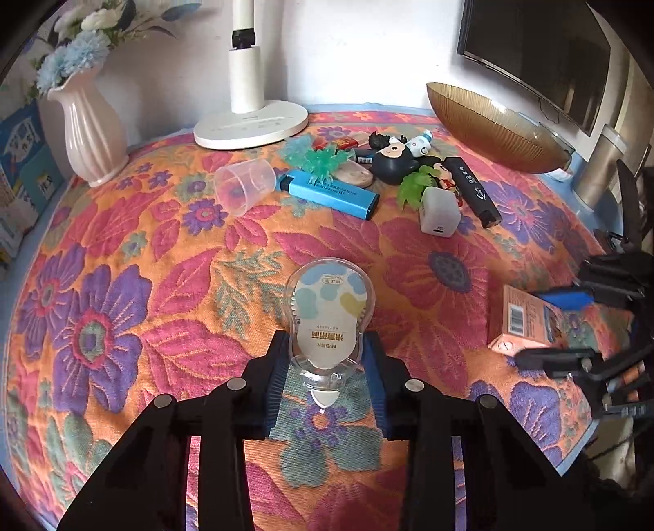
(1) The surface at (279,250) — depth (meters)? A rough figure will do. Tell me briefly.
Solution: I'd say 0.16 m.
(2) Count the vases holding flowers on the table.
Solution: There is one vase holding flowers.
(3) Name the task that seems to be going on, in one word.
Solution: Grasping
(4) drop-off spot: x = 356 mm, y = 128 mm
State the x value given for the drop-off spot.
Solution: 356 mm
(5) Let me know the depth of the brown ribbed bowl at (491,129). [meters] A rough figure will do. Tell me briefly.
Solution: Depth: 0.22 m.
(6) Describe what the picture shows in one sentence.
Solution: A black two-fingered gripper reaches toward a clear rounded package on a table with a colorful floral tablecloth, where small objects, a vase of flowers and a bowl also sit.
(7) Camera distance of the surface at (210,106) (meters)? A rough figure will do. Tell me briefly.
Solution: That's 0.33 m.
